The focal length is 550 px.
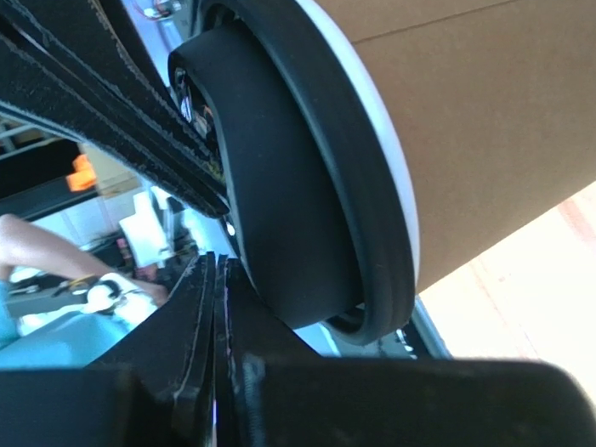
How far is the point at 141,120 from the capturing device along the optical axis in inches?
4.29

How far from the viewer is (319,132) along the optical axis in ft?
0.298

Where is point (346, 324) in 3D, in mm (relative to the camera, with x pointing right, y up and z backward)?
(10, -22, -123)

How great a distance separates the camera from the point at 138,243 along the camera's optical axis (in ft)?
3.669

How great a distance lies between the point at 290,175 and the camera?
0.097 meters

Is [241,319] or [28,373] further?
[241,319]

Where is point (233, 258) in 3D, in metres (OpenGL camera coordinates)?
(-0.017, -0.009, -0.137)

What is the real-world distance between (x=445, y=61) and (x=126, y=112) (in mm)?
61

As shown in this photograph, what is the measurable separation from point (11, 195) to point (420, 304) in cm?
474.7

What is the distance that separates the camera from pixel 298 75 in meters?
0.090

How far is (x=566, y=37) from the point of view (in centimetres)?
11.6

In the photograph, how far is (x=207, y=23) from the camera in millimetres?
116

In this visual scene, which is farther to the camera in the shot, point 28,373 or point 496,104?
point 496,104

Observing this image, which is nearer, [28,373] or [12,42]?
[28,373]

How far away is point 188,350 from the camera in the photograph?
0.082 m

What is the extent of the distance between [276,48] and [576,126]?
6.7cm
